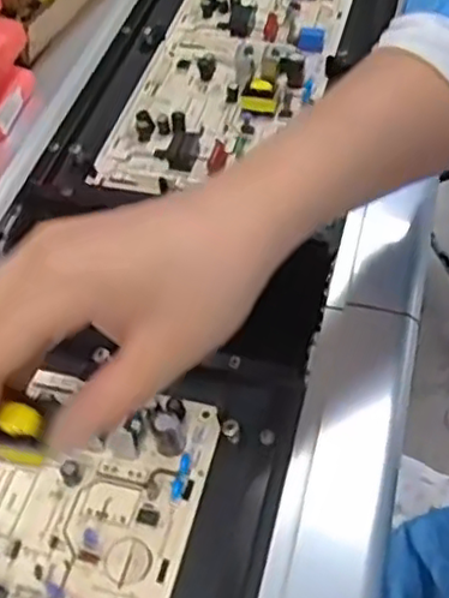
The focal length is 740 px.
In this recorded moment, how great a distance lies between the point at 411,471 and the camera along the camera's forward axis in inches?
22.66

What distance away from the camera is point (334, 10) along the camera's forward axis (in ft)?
1.837

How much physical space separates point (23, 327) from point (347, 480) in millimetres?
413

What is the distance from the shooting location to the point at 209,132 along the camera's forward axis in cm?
47.8

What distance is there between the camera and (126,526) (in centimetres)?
33.3

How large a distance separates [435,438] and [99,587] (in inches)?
35.25

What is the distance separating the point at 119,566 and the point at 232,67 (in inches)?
13.22

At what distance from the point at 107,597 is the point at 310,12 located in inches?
17.23

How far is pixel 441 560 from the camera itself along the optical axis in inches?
19.43

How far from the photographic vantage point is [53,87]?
514 millimetres

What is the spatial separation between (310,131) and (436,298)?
933 mm

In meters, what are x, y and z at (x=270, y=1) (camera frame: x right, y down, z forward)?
(0.036, -0.233, 0.569)

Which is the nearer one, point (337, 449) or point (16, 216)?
point (16, 216)

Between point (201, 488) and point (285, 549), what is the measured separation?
0.886 feet

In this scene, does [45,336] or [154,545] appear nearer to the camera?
[45,336]

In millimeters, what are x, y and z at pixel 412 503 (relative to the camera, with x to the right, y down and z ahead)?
(138, 150, 544)

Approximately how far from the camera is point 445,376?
1173 mm

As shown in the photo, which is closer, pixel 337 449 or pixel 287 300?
pixel 287 300

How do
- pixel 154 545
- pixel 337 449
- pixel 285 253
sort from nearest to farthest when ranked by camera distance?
pixel 285 253
pixel 154 545
pixel 337 449

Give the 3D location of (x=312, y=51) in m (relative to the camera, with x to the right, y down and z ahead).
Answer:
(0.063, -0.178, 0.523)

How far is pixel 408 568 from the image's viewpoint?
50.5 centimetres

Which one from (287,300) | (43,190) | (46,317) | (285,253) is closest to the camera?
(46,317)

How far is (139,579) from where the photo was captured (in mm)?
320
